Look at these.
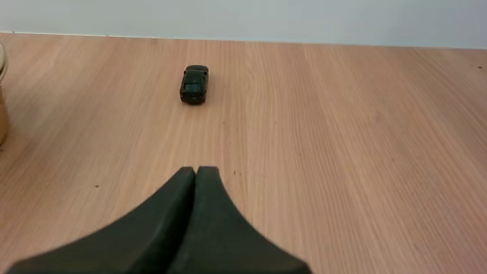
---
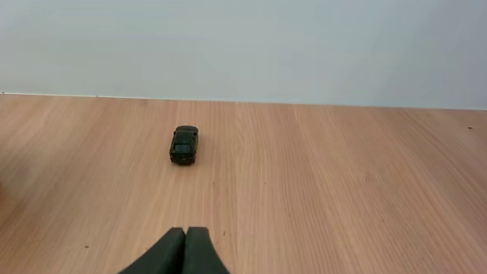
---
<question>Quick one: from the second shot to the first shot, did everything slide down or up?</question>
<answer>up</answer>
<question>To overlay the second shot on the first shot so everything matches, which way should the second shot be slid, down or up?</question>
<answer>up</answer>
